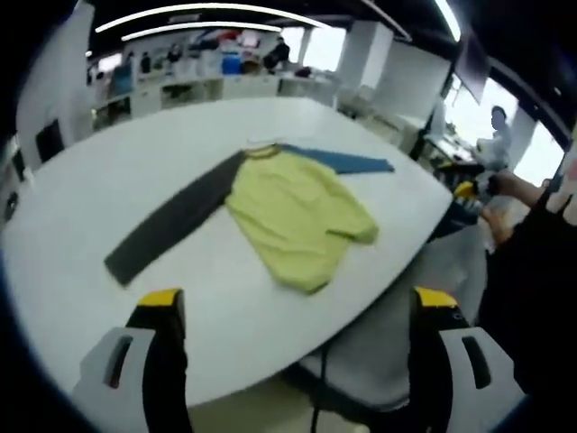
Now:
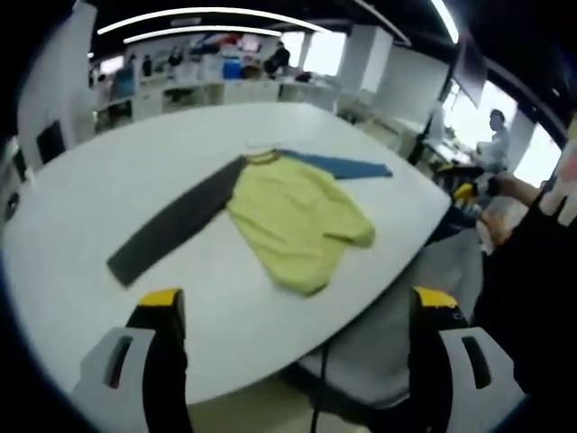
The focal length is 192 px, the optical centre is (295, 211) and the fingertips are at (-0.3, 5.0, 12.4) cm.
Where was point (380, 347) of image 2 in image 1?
[382, 347]
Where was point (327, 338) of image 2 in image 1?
[328, 339]
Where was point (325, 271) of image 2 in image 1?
[328, 270]
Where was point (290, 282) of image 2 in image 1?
[291, 281]
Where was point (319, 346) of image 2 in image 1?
[319, 347]
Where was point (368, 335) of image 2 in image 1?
[370, 334]
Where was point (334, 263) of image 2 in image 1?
[337, 261]
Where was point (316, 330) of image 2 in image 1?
[317, 331]
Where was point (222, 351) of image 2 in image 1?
[222, 351]
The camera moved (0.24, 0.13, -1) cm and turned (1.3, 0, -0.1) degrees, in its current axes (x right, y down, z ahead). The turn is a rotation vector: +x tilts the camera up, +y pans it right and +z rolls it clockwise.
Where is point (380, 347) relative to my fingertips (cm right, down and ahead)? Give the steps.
Match in image 1: (382, 347)
Lens distortion: too large to triangulate
Estimated depth ≈ 23.6 cm
Right of the camera ≈ 14.1 cm
Down from the camera ≈ 22.7 cm
Offset = (right, down, depth) - fingertips = (14.1, 22.7, 23.6) - (-0.3, 5.0, 12.4) = (14.4, 17.7, 11.2) cm
Between the fingers? no
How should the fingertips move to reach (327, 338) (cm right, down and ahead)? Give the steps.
Match in image 1: (328, 339)
Lens distortion: too large to triangulate
Estimated depth ≈ 25.1 cm
Right of the camera ≈ 5.1 cm
Down from the camera ≈ 20.1 cm
Offset = (right, down, depth) - fingertips = (5.1, 20.1, 25.1) - (-0.3, 5.0, 12.4) = (5.4, 15.1, 12.7) cm
Between the fingers? no
